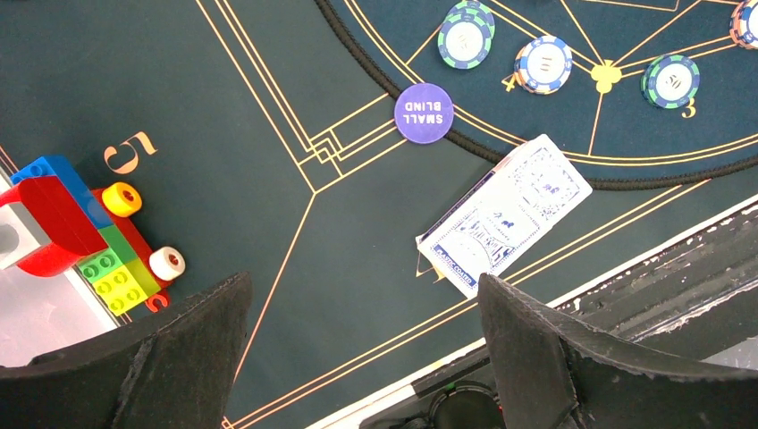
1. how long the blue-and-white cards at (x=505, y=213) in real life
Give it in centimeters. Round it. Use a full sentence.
From one end to the other, the blue-and-white cards at (x=505, y=213) is roughly 14 cm.
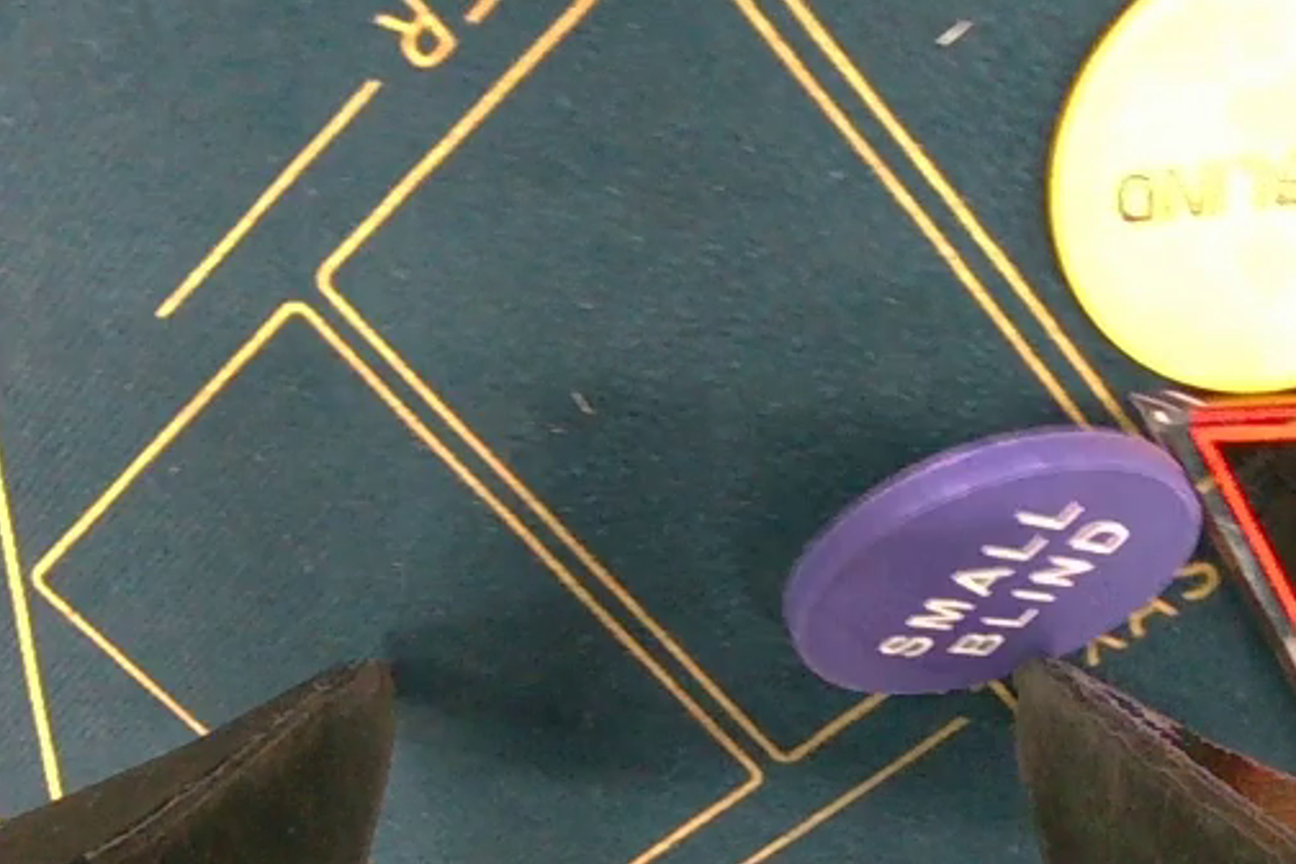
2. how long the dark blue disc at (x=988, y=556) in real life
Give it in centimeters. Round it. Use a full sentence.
From one end to the other, the dark blue disc at (x=988, y=556) is roughly 5 cm.
